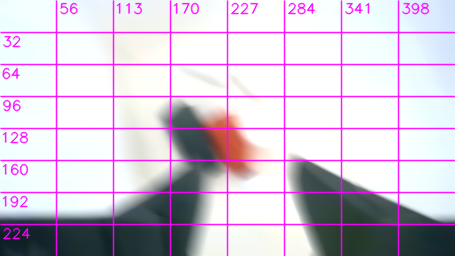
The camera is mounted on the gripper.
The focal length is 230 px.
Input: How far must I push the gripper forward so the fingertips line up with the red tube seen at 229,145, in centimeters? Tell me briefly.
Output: I'd say 16.8 cm.
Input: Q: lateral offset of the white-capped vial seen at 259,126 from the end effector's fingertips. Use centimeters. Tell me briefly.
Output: Something like 2.8 cm to the right.
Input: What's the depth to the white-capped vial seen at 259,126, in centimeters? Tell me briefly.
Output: I'd say 27.3 cm.
